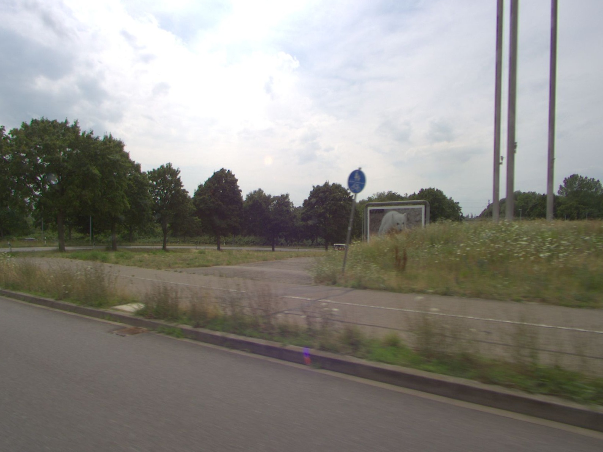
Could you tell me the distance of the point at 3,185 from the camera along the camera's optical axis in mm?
31338

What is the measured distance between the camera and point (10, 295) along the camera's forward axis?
9.02 metres

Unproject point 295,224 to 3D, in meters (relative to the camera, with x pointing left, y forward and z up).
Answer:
(1.08, 67.07, 0.29)

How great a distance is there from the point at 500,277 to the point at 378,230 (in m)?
38.5

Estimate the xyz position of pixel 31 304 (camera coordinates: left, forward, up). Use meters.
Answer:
(5.99, 7.93, -1.67)

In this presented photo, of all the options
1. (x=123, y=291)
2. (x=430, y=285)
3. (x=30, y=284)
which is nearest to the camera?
(x=123, y=291)

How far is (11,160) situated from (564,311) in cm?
4573

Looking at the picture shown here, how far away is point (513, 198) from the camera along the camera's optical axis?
15436 mm

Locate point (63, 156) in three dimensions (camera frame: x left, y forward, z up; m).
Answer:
(20.97, 31.96, 5.91)

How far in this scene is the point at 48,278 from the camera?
9034mm

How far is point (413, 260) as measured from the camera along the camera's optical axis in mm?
11928

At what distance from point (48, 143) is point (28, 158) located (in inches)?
116

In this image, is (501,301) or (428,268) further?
(428,268)

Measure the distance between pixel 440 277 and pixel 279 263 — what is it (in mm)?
8200

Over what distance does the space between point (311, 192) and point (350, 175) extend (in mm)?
62357

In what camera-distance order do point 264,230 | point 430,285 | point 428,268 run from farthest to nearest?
point 264,230
point 428,268
point 430,285

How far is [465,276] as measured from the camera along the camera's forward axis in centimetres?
938

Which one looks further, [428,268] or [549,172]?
[549,172]

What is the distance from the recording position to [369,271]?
34.7 ft

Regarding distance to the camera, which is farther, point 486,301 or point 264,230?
point 264,230

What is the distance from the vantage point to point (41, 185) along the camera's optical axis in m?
34.0

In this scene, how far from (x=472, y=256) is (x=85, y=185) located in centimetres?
3793

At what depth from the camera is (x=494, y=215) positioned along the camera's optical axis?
18843 mm
